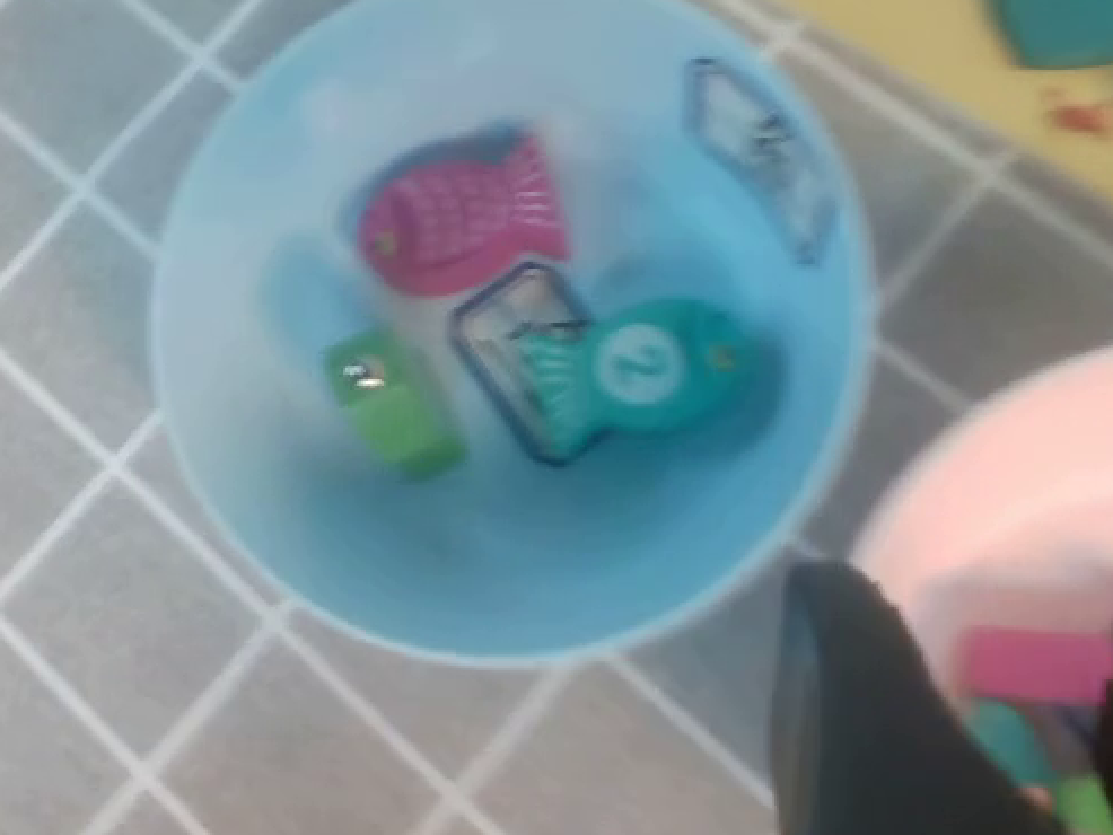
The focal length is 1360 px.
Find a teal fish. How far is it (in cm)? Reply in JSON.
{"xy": [640, 366], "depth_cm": 24.9}
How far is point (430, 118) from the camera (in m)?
0.27
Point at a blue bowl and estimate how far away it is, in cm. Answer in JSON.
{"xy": [224, 301], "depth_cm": 25.5}
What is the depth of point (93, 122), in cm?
30.6
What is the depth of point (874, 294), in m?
0.26
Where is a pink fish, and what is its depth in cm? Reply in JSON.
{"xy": [459, 211], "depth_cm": 26.6}
